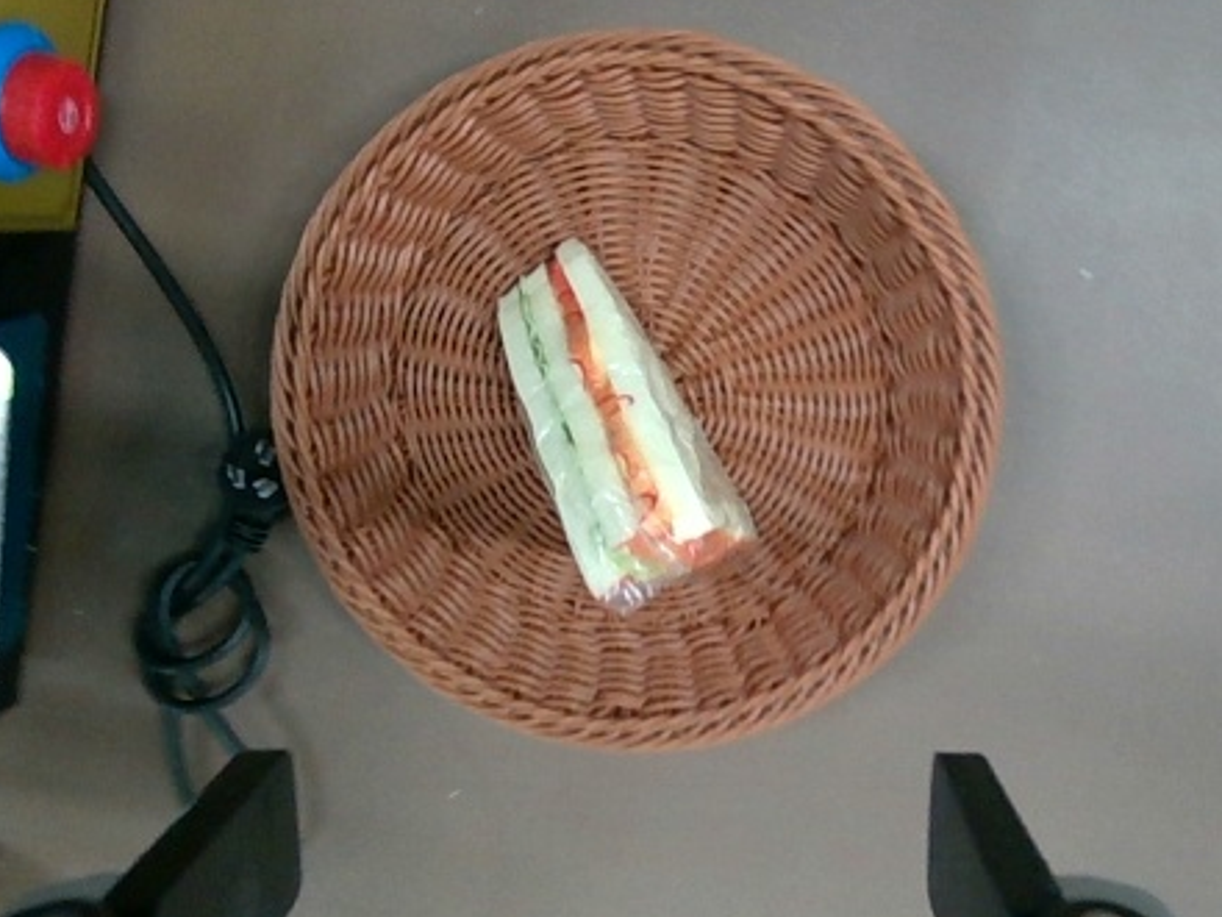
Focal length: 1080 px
Prompt: Relative to the sandwich, is the basket at <865, 243> on the left or the right in the image?
Response: right

Prompt: Toward the basket at <865, 243> in the image: is the sandwich moved up or down?
Response: up

Prompt: Quick one: the basket at <865, 243> wider than 600 mm? Yes or no?
Response: no

